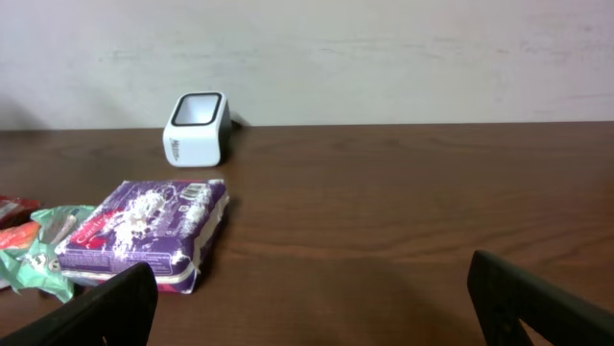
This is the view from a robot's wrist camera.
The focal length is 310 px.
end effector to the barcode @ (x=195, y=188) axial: 9 inches.
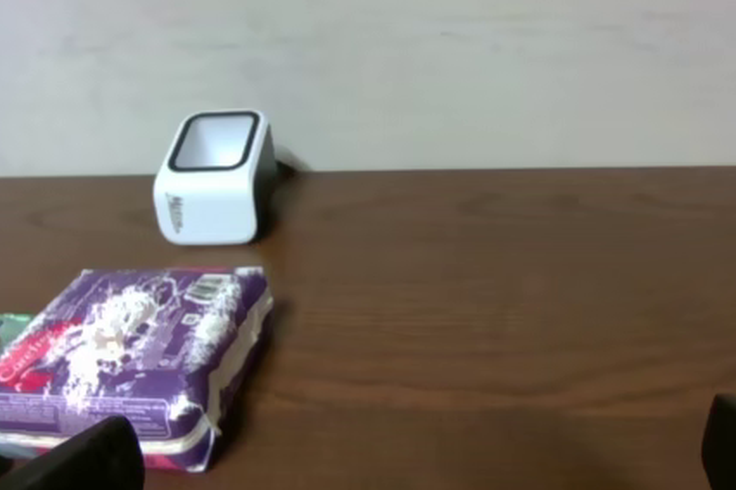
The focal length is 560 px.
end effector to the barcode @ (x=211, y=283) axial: 9 inches.
